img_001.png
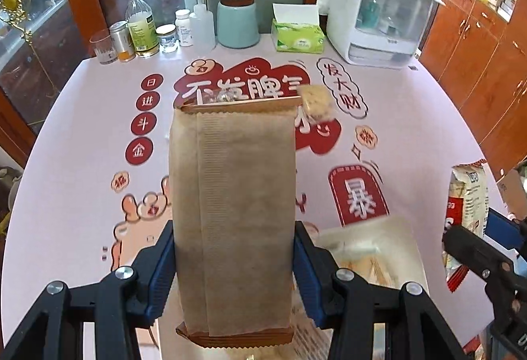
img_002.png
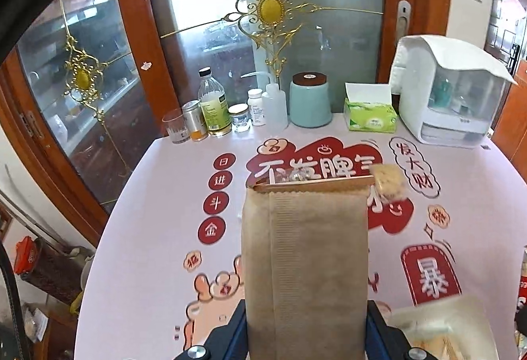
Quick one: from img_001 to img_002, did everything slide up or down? Down.
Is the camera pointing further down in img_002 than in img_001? No.
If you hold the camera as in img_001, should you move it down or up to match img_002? Up.
